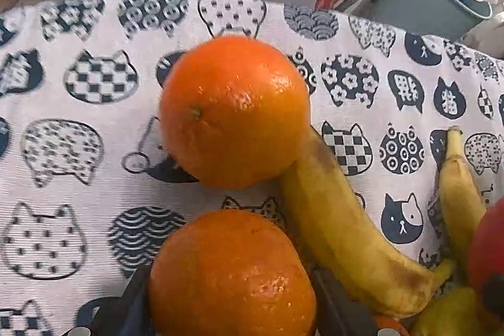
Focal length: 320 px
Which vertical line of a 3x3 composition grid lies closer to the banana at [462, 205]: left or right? Right
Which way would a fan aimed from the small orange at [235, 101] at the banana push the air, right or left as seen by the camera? Right
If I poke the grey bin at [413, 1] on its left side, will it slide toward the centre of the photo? No
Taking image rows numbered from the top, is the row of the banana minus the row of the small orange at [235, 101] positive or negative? Positive
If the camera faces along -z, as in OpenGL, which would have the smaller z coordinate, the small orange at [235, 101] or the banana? The banana
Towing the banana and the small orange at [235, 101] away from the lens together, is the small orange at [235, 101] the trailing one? Yes
